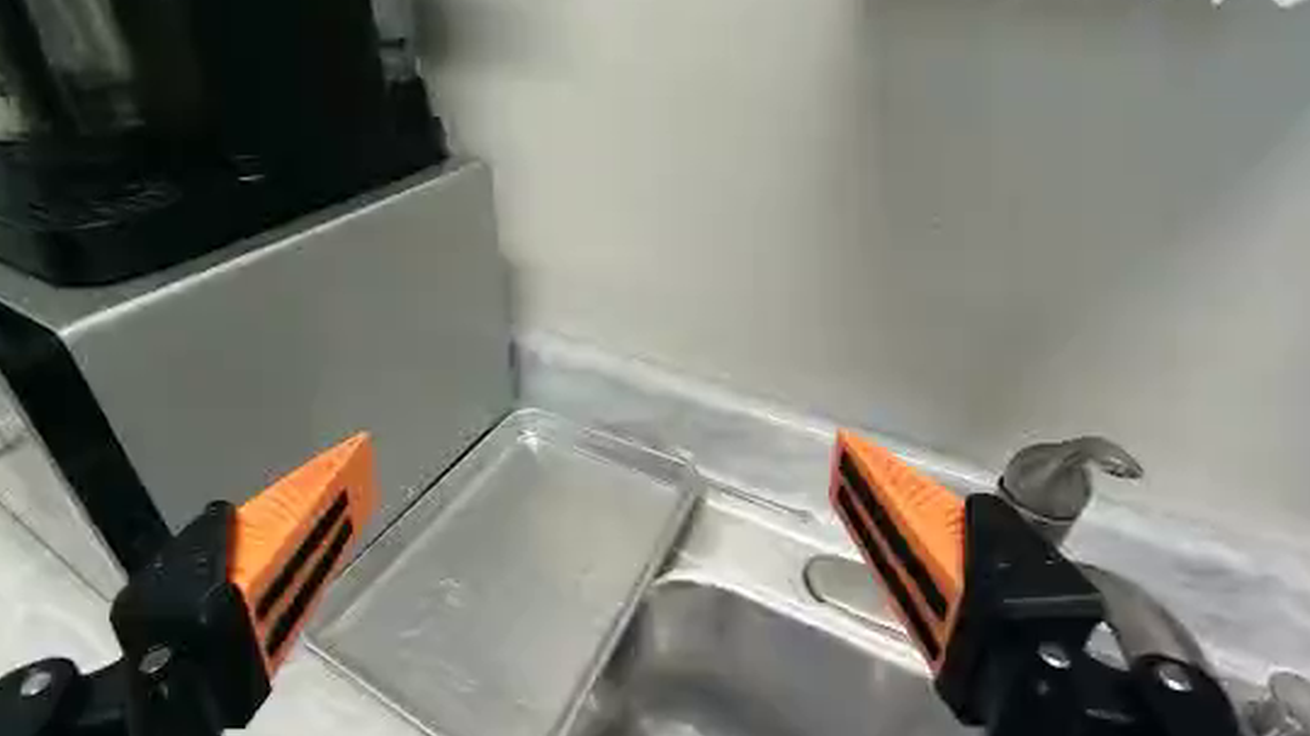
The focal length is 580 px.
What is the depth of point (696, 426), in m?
0.61
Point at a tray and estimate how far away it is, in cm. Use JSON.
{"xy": [482, 618], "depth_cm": 48.4}
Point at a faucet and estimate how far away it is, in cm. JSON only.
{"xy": [1043, 484], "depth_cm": 37.4}
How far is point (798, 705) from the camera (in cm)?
50.8
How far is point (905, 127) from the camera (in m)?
0.43
